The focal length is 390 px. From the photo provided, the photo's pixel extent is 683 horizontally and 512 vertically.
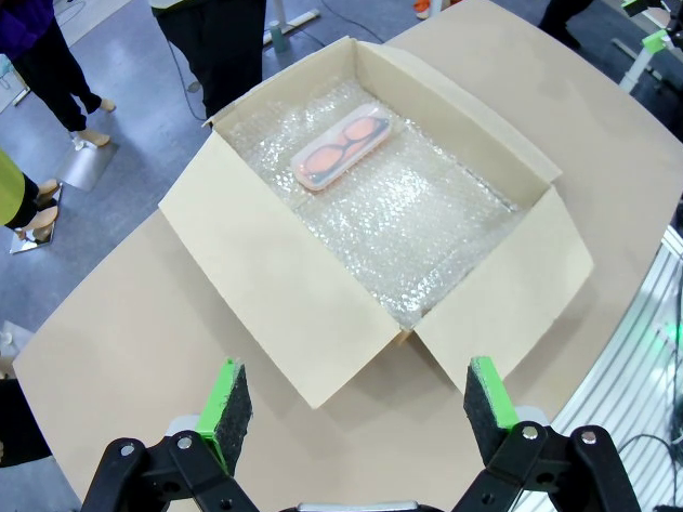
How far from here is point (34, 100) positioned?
6.637 feet

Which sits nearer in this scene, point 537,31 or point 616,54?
point 537,31

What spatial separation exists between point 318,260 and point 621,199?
50.4 cm

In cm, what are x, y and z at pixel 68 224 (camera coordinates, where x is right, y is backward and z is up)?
(-134.1, -160.4, 15.9)

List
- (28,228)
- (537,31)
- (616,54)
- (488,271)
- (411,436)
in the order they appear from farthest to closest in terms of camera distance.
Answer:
1. (616,54)
2. (28,228)
3. (537,31)
4. (411,436)
5. (488,271)

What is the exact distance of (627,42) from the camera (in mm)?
2017

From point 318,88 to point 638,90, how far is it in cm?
244.6

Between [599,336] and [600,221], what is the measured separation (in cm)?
17.9

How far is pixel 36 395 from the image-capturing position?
0.45m

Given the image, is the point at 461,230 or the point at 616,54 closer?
the point at 461,230

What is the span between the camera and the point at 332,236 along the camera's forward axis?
1.662 ft

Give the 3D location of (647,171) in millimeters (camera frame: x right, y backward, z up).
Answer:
(549, -541, 154)

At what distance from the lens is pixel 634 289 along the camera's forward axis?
0.47 metres

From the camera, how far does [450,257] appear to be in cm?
48.8

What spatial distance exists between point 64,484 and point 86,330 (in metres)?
1.40

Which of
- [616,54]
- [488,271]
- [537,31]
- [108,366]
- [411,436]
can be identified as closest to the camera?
[488,271]

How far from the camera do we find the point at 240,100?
49.0cm

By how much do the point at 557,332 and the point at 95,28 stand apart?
3402 millimetres

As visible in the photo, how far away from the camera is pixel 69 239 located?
61.99 inches

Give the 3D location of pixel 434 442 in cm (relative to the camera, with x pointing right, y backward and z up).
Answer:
(11.1, -42.2, -22.1)

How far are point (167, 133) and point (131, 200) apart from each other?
0.39 m

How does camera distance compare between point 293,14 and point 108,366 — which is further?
point 293,14

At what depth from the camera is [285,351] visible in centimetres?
41.3
